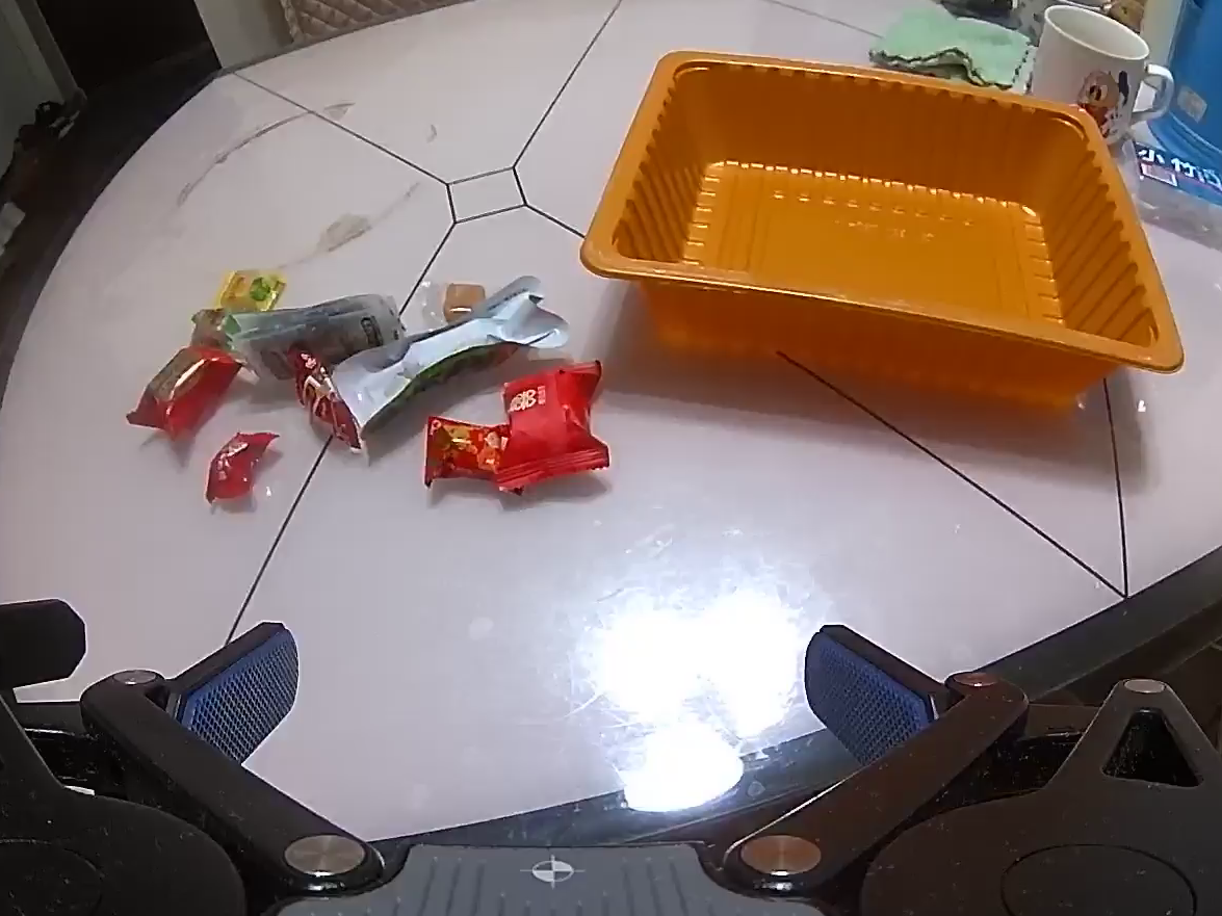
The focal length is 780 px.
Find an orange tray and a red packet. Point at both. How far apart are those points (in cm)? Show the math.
Orange tray: at (919, 230), depth ≈ 39.8 cm
Red packet: at (550, 441), depth ≈ 32.3 cm
Difference in the image plane ≈ 24.4 cm
Depth difference = 39.8 - 32.3 = 7.5 cm
Distance = √(difference in the image plane² + depth difference²) = √(24.4² + 7.5²) = 25.5 cm
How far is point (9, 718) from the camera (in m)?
0.068
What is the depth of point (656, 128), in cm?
38.0
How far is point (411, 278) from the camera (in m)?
0.435
